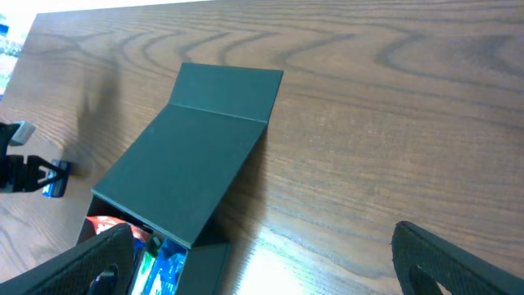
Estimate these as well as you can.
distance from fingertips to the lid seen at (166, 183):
28 cm.
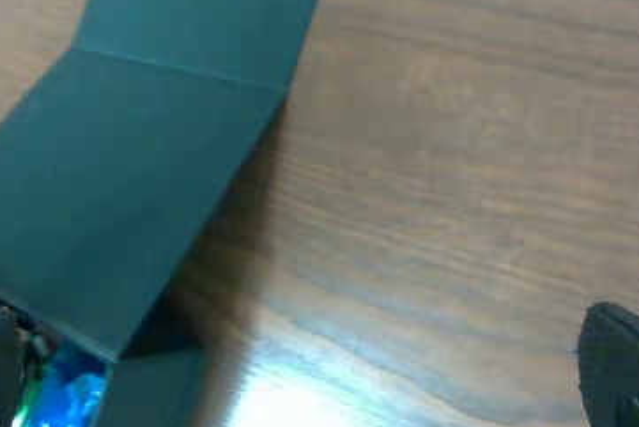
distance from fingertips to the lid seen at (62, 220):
28 cm.
